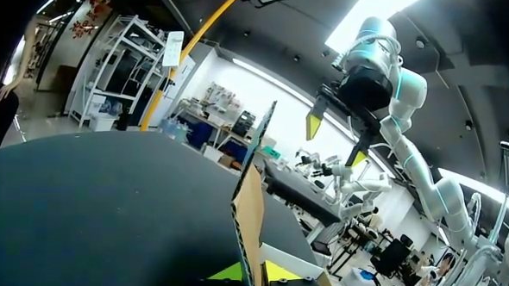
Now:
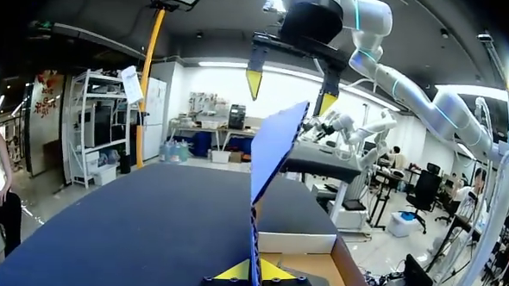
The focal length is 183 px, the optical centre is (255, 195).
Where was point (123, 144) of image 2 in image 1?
[131, 101]
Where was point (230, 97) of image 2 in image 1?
[245, 103]
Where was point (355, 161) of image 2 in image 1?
[337, 208]
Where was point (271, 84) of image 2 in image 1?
[288, 108]
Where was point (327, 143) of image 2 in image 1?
[315, 182]
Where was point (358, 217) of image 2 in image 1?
[321, 260]
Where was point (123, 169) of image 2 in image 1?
[120, 125]
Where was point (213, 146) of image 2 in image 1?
[210, 142]
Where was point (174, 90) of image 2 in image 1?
[199, 73]
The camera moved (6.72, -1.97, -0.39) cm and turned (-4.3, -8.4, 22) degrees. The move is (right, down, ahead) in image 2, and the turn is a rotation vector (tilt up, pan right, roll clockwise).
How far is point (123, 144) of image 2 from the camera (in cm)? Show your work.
Match in image 1: (131, 101)
Lens distortion: too large to triangulate
Depth ≈ 281.5 cm
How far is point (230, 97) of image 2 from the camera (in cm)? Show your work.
Match in image 1: (245, 103)
Lens distortion: too large to triangulate
Depth ≈ 434.3 cm
